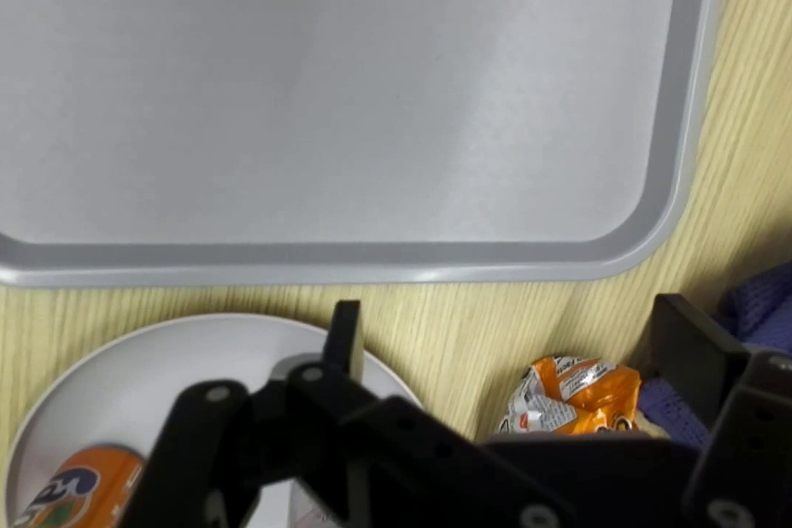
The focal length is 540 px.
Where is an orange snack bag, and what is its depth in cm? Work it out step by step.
Pixel: (575, 397)
Endpoints: (512, 394), (637, 396)
Span in pixels = √((637 - 512)² + (396 - 394)²) = 125 px
Actual span ≈ 7.1 cm
Depth = focal length · actual span / span in pixels = 540 · 7.1 / 125 = 30.7 cm
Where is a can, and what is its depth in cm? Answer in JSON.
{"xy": [83, 497], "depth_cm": 27.8}
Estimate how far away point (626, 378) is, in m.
0.291
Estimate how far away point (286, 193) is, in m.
0.297
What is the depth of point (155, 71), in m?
0.272
